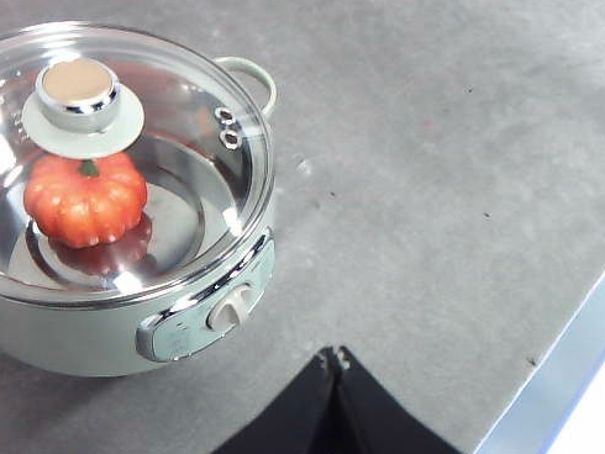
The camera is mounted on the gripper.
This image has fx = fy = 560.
What's the distance from my viewpoint to the spot at (117,405) in cm? A rough figure will do.
44 cm

Guess how far the spot at (389,300) is from the lens. Give it in cm. A rough figure will do.
51 cm

How far back from the lens is the spot at (446,337) in cm? A rough figure will do.
50 cm

For my depth test, please say which of the spot at (536,84) and the spot at (380,337) is the farther object.
the spot at (536,84)

How far is the spot at (117,405) away from the spot at (389,300) in cm? A rough figure will do.
25 cm

From this vantage point, how far off is the spot at (514,114) in cm? A rough figure will do.
67 cm

Give the depth of the spot at (336,96) relative to the camera. Give it in cm. A rough figure will do.
65 cm

Estimate the real-world distance between the spot at (336,96) and the spot at (514,114). Give it in cm. A rough figure will do.
22 cm

